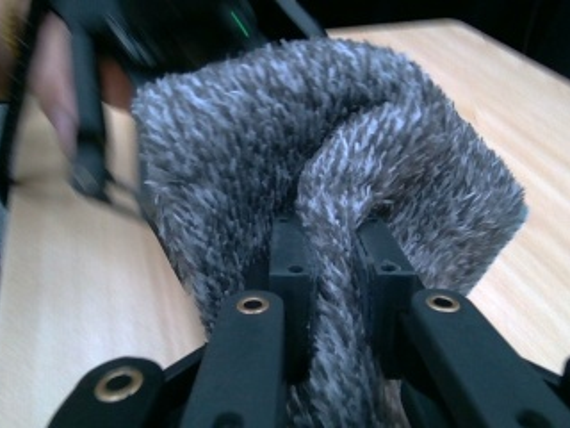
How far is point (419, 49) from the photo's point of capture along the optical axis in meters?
0.508

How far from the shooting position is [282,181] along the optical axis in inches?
3.57

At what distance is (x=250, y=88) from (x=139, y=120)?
26 millimetres

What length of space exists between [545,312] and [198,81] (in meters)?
0.250

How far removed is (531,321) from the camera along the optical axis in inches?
9.01

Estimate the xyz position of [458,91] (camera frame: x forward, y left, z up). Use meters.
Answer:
(0.431, -0.196, 0.138)

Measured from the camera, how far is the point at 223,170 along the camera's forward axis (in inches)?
3.38

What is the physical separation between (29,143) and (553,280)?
408 mm

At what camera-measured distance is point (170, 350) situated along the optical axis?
20.5 cm

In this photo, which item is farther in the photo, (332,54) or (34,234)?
(34,234)

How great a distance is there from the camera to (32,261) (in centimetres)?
24.0

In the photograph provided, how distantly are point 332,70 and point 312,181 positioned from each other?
1.00 inches

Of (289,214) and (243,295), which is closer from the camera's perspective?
(243,295)

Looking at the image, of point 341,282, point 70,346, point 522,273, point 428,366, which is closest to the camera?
point 428,366

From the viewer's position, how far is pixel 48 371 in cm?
19.5

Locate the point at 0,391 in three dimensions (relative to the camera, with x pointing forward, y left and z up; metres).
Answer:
(0.187, 0.136, -0.085)

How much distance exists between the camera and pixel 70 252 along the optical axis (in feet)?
0.810

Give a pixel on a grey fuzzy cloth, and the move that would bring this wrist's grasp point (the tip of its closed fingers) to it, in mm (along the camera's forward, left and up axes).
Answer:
(316, 152), offset (-21, 4, 21)
